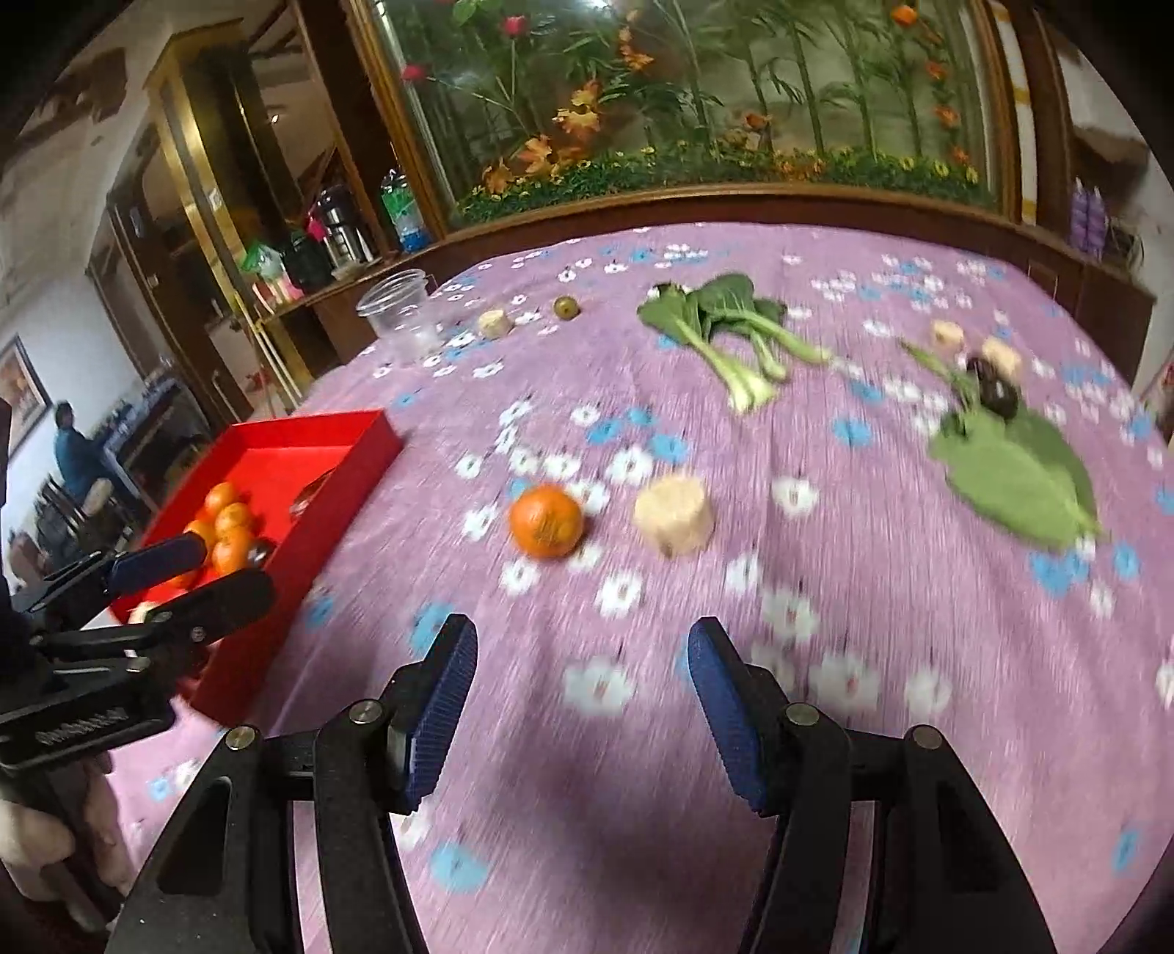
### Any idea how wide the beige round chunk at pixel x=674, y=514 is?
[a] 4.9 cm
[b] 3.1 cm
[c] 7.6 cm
b

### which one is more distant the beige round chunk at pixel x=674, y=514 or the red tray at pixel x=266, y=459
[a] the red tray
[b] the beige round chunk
a

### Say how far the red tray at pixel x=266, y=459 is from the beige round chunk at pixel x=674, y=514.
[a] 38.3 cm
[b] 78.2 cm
a

